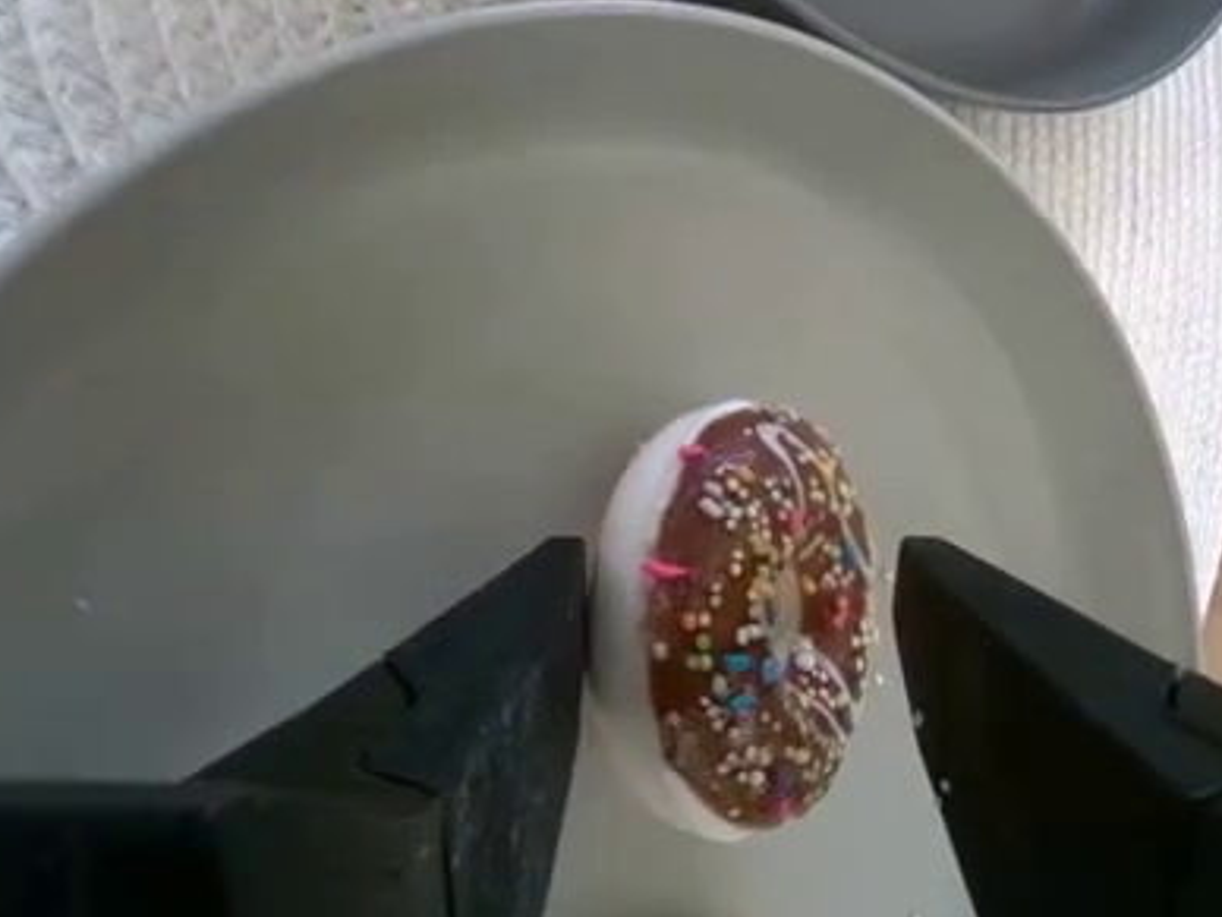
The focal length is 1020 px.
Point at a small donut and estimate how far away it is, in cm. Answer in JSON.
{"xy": [735, 622], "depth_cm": 10.4}
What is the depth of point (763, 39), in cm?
11.6
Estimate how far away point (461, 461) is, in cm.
11.6
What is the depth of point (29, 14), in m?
0.09
